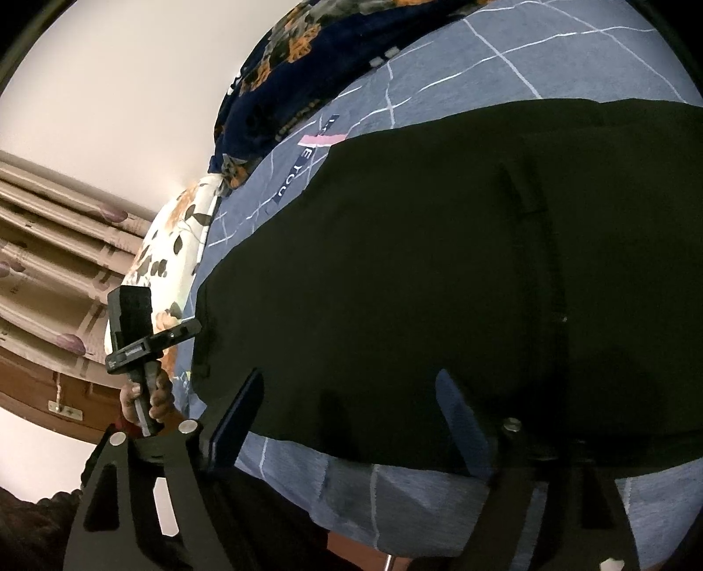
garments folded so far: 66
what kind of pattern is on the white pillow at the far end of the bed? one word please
floral
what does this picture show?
a pair of dark pants is spread out on a bed with a blue sheet, with gripper jaws along the bottom and a hand holding another black device at the left.
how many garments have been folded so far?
66 garments have been folded so far.
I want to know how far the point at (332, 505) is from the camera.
0.131 meters, roughly.
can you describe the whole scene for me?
it's a wide, tilted view of a bed with a blue sheet crossed by white lines, with a dark garment laid flat on top. a pale pillow and a bunched navy cloth with orangey flowers sit toward the far side, near a plain wall and some curtains. black gripper parts poke in from the bottom, and a hand on the left is holding a black device.
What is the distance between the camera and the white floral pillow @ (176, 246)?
Roughly 0.593 meters.
